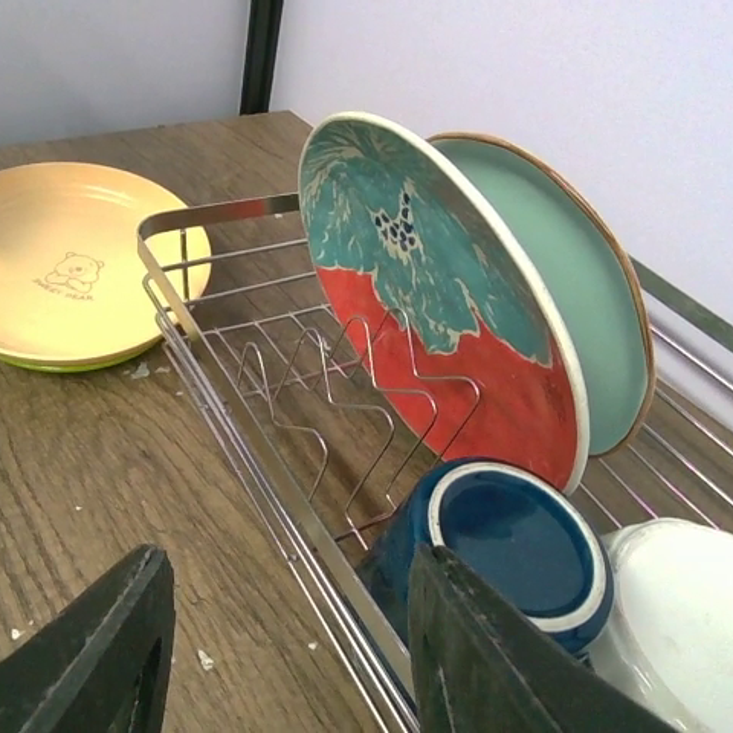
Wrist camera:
How must the blue mug at [501, 518] translate in the camera frame (left/right, up/down, forward/back) to arrive where the teal plate at [571, 248] is? In millimeters, please. No need to be exact.
Right: 47 millimetres; up: 113 millimetres; forward: 40 millimetres
Say right or left: which way should the yellow plate at [32, 275] move to be centred horizontally in this photo?
Right
Compared to the yellow plate at [32, 275], which way vertically is the blue mug in the image, down or up?
Down
When the yellow plate at [32, 275] is the comparison point, does the teal plate at [571, 248] sit closer to the camera or farther from it?
Closer
